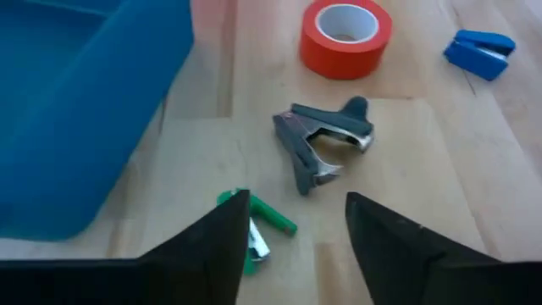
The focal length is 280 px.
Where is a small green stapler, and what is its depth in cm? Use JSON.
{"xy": [270, 221], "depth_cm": 14.2}
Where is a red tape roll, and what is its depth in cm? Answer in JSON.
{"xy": [345, 29], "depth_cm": 20.1}
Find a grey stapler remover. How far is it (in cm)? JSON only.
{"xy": [297, 142], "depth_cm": 14.7}
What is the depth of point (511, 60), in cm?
20.2
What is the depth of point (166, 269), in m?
0.042
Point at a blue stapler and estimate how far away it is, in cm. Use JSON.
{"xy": [481, 52], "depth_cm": 18.5}
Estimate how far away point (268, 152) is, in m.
0.164
